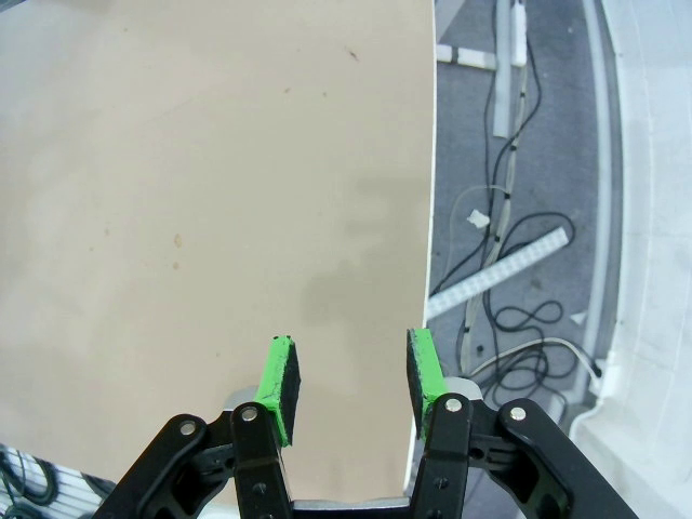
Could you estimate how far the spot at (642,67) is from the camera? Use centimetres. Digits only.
96.6
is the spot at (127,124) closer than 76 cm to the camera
Yep.
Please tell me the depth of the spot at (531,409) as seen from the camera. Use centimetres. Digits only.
9.4
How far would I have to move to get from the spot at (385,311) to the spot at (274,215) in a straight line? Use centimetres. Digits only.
12.7
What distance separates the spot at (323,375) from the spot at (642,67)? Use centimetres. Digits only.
147.8
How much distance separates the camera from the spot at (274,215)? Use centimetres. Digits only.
32.6
